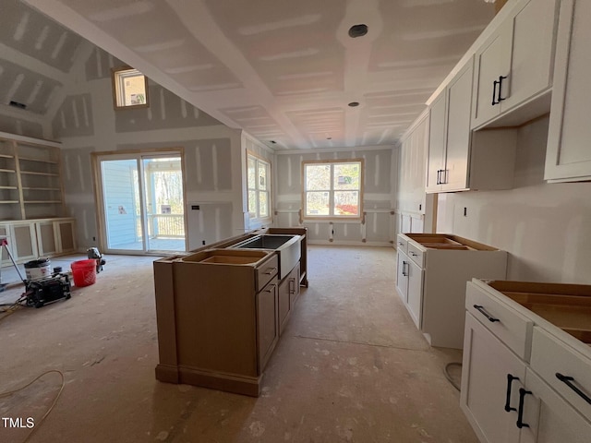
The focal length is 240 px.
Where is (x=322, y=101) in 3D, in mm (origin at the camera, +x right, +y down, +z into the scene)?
(381, -1687, 3324)

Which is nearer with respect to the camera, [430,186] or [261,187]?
[430,186]

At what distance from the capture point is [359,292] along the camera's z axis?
329 cm

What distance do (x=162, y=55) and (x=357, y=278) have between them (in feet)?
12.3

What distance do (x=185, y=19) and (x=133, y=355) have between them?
2.75 meters

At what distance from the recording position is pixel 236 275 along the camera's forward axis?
156cm

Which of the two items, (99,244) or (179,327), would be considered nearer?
(179,327)

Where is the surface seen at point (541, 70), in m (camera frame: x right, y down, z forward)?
(1.30, -0.80, 1.25)

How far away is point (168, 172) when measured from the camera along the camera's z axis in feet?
23.4

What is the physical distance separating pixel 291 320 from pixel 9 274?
515 cm

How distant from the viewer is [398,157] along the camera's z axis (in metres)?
5.80

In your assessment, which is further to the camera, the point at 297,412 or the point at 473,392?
the point at 297,412

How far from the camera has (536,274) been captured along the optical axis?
1.65 m

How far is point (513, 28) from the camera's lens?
4.87 feet

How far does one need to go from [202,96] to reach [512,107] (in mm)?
3259

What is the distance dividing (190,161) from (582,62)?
17.4 ft

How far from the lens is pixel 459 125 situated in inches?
86.4

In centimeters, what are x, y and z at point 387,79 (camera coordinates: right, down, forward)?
(106, -164, 274)

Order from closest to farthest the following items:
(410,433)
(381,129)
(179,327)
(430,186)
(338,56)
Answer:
(410,433)
(179,327)
(338,56)
(430,186)
(381,129)

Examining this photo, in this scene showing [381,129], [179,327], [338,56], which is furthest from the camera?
[381,129]

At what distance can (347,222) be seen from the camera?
6410mm

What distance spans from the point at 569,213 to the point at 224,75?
316cm

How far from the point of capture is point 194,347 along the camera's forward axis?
1.67 m
